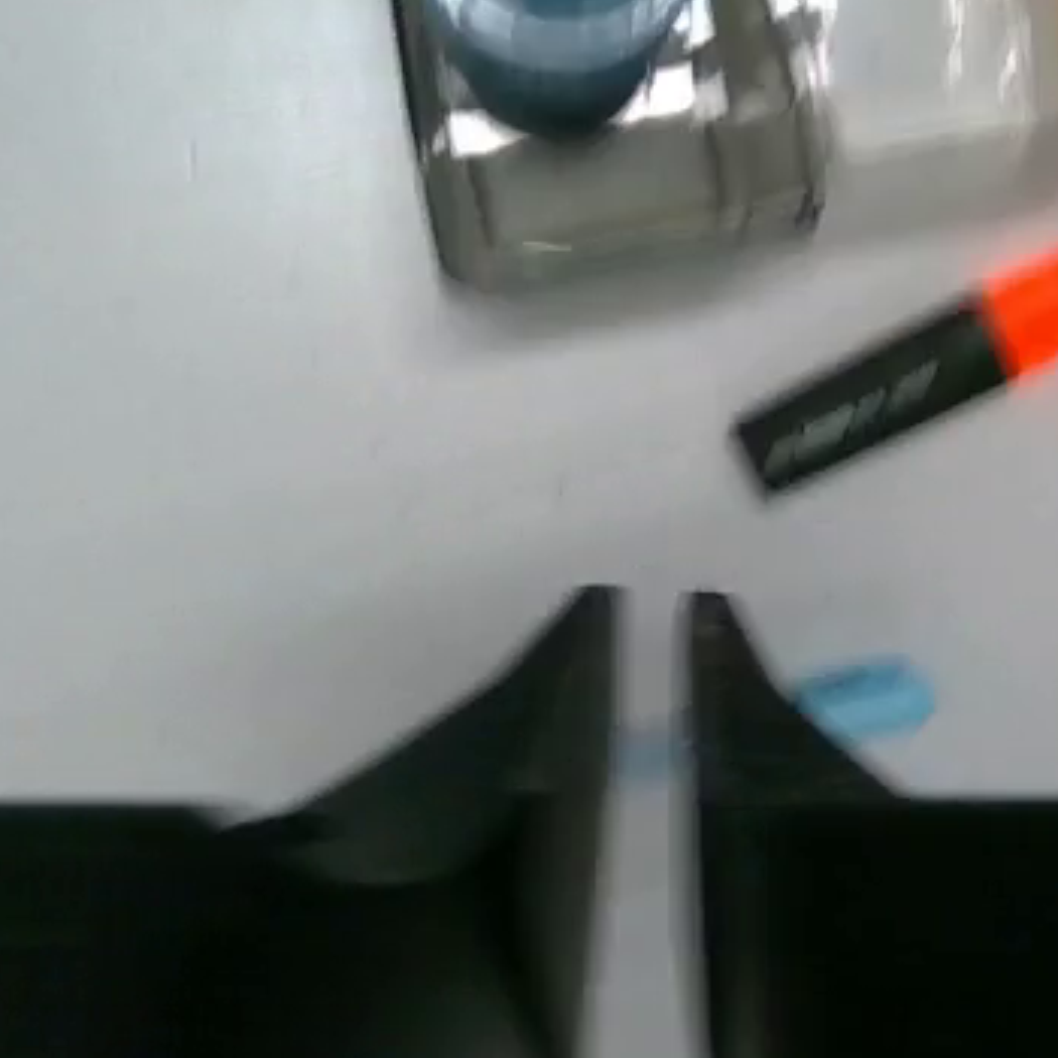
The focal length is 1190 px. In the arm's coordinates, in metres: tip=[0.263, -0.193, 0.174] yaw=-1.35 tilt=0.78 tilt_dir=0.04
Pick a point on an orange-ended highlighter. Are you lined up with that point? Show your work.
Orange-ended highlighter: at (1035, 312)
Where the gripper would land if lowered straight down: (568, 474)
Error right in the picture ≈ 0.118 m
Error up in the picture ≈ 0.041 m
Picture right, in the arm's axes = (cos(yaw), sin(yaw)) = (cos(-1.35), sin(-1.35)) = (0.219, -0.976)
Picture up, in the arm's axes = (-sin(yaw), cos(yaw)) = (0.976, 0.219)
Move = error right × picture right + error up × picture up = 0.118 × (0.219, -0.976) + 0.041 × (0.976, 0.219) = (0.066, -0.106) m
Goal = tip + move = (0.263, -0.193) + (0.066, -0.106) = (0.329, -0.299) m
Distance to move = √(0.066² + (-0.106)²) = 0.125 m
Lined up (within 0.02 m)? 0.125 ≥ 0.02, so no
